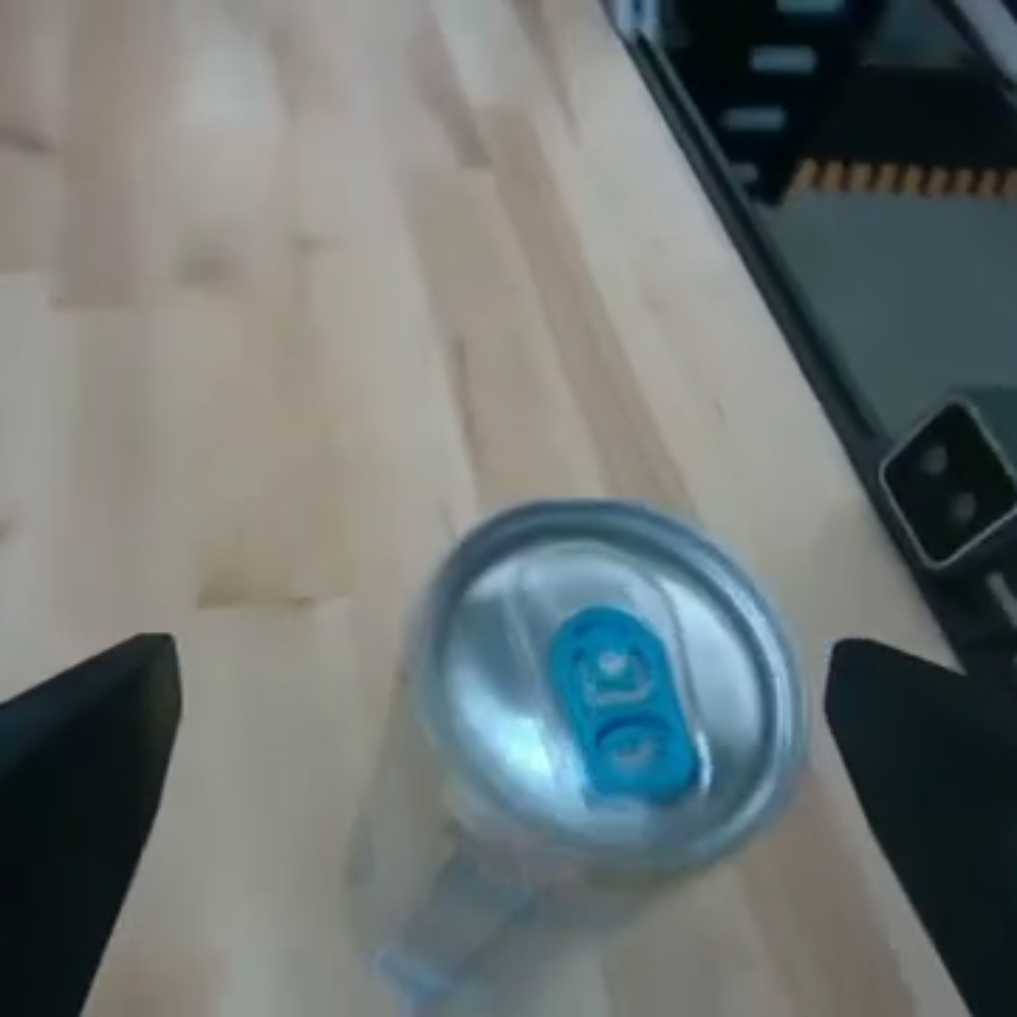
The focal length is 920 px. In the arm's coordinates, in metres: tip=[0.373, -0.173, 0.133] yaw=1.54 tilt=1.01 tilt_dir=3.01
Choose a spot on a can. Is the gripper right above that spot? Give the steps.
Can: pixel (594, 733)
Where the gripper would land: (496, 699)
Offset right in the picture ~ 0.012 m
Offset up in the picture ~ -0.005 m
Picture right, in the arm's axes = (cos(yaw), sin(yaw)) = (cos(1.54), sin(1.54)) = (0.031, 1.000)
Picture up, in the arm's axes = (-sin(yaw), cos(yaw)) = (-1.000, 0.031)
Move = offset right * picture right + offset up * picture up = 0.012 * (0.031, 1.000) + (-0.005) * (-1.000, 0.031) = (0.005, 0.012) m
Goal = tip + move = (0.373, -0.173) + (0.005, 0.012) = (0.378, -0.161) m
Distance to move = sqrt(0.005**2 + 0.012**2) = 0.013 m
Lined up (within 0.02 m)? 0.013 < 0.02, so yes
